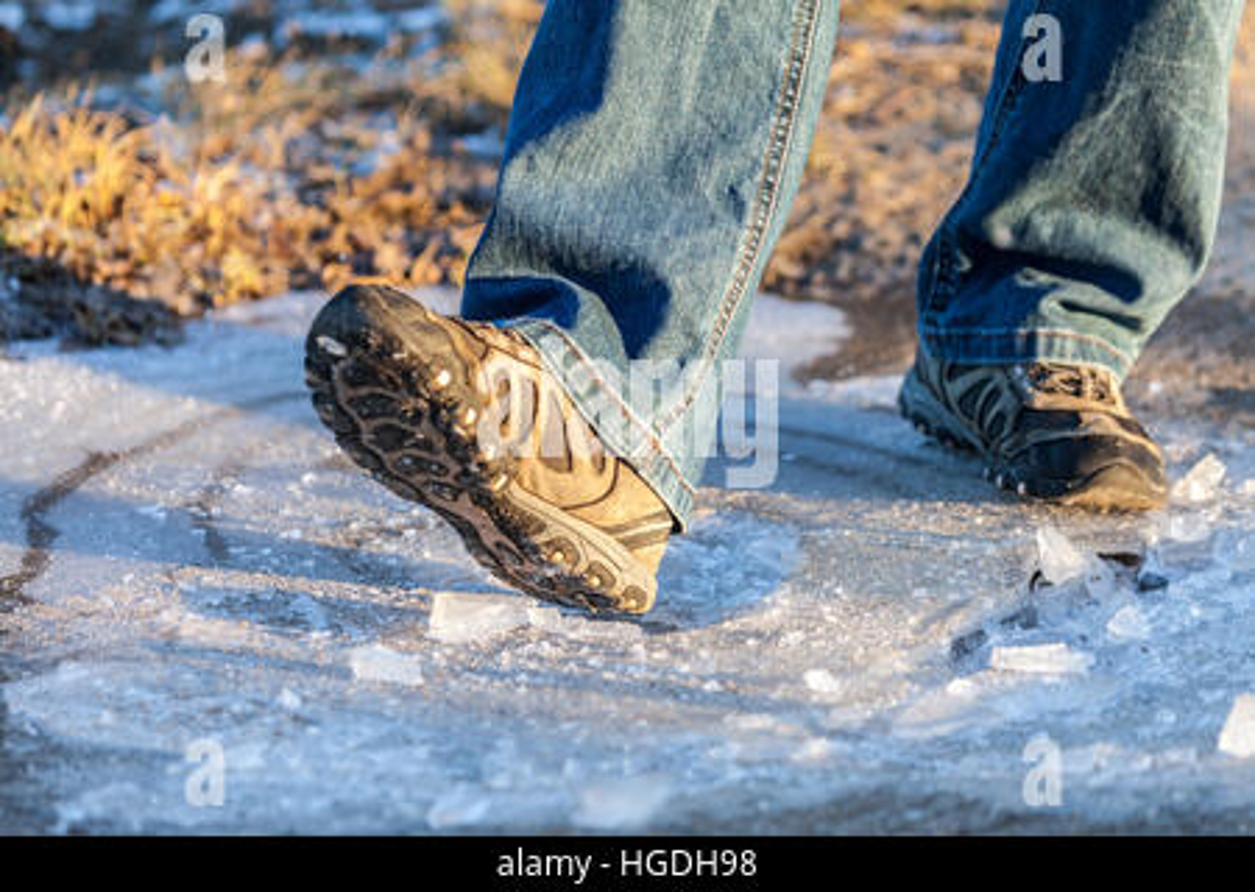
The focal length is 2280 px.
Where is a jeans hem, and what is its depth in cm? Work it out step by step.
Pixel: (1024, 347)
Opposite edges: (921, 341), (1133, 358)
Span in pixels = sqrt((1133 - 921)**2 + (358 - 341)**2) = 213 px
True span ~ 16.8 cm
Depth = focal length * true span / span in pixels = 2280 * 16.8 / 213 = 179.8 cm
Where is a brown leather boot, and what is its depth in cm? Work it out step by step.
Pixel: (486, 447)
Opposite edges: (322, 310), (653, 589)
Span in pixels = sqrt((653 - 322)**2 + (589 - 310)**2) = 433 px
True span ~ 26.6 cm
Depth = focal length * true span / span in pixels = 2280 * 26.6 / 433 = 140.1 cm
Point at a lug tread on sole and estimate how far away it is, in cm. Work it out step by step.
Pixel: (444, 455)
Opposite edges: (316, 321), (595, 611)
Span in pixels = sqrt((595 - 316)**2 + (611 - 321)**2) = 402 px
True span ~ 24.3 cm
Depth = focal length * true span / span in pixels = 2280 * 24.3 / 402 = 137.8 cm
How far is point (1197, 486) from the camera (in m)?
1.785
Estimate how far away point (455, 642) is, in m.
1.487
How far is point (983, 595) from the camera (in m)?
1.578
